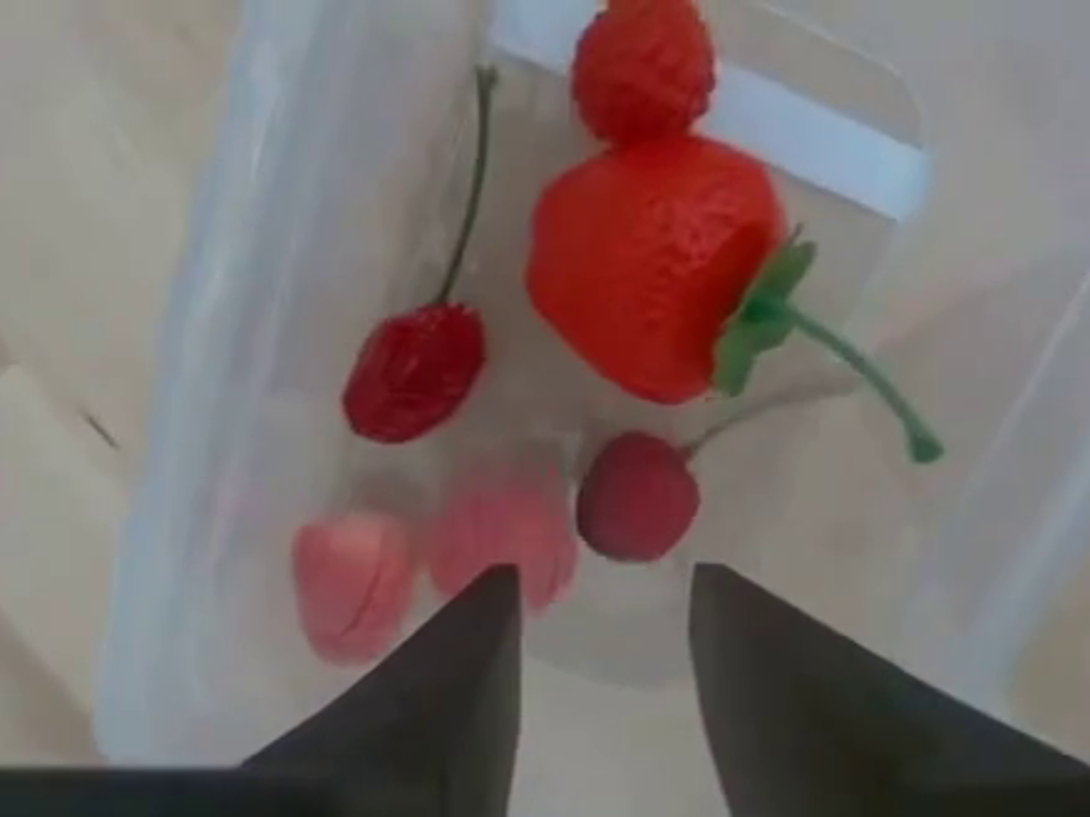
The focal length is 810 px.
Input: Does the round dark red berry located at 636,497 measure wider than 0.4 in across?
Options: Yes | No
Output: Yes
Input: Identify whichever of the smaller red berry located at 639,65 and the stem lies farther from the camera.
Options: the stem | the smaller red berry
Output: the stem
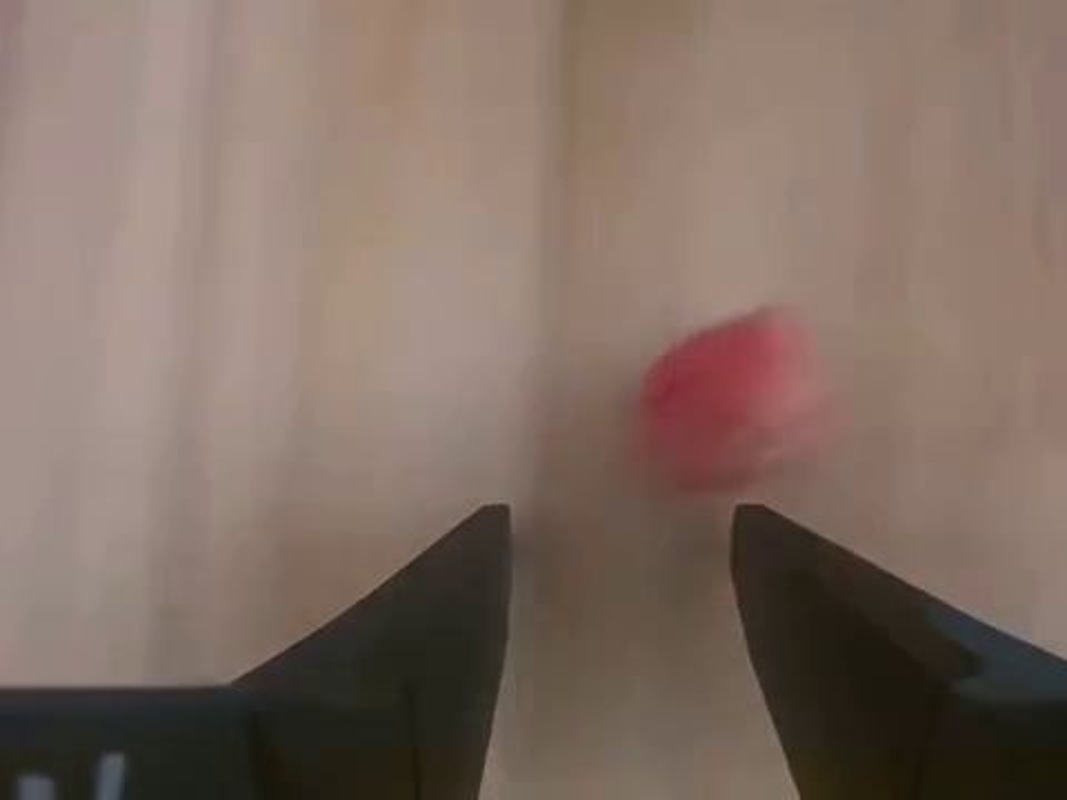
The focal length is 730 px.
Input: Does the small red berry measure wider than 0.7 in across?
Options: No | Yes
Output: Yes
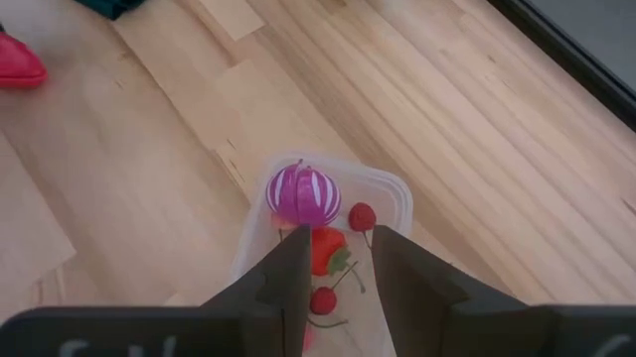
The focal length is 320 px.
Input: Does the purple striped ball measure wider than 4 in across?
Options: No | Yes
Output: No
